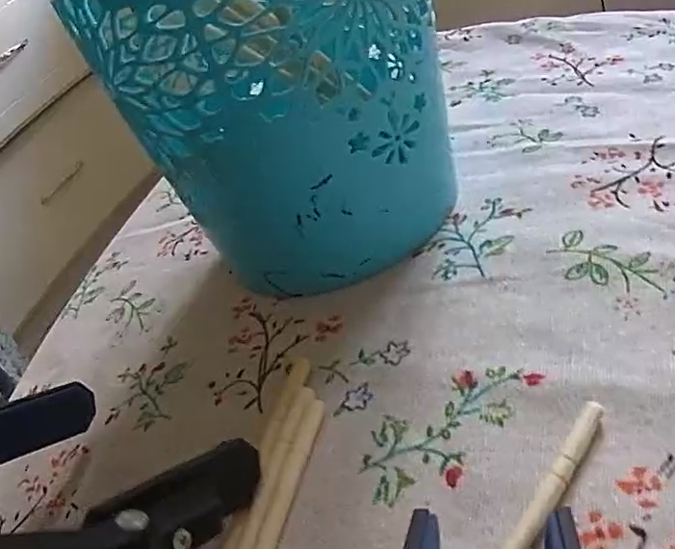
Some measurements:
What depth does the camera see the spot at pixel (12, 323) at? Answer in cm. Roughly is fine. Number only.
117
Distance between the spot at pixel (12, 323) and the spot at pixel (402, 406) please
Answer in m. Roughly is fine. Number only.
1.25
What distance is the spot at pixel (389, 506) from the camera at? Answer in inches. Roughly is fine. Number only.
5
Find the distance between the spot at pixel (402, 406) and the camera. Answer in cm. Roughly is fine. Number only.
16
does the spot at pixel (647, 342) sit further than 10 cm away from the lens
Yes.
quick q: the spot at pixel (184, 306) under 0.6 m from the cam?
Yes.
